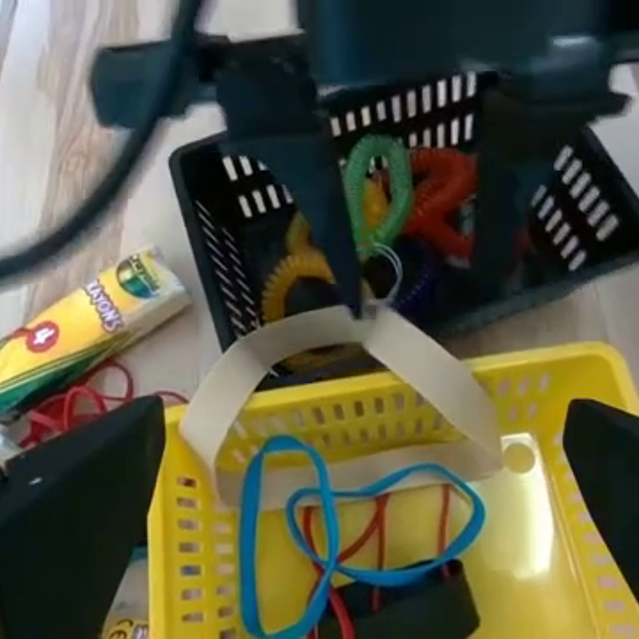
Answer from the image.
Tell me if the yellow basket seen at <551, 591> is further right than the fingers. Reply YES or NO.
YES.
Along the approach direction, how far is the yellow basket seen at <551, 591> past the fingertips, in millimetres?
61 millimetres.
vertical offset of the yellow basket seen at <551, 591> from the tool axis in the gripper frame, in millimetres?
Down by 106 millimetres.
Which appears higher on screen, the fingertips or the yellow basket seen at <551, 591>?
The fingertips.
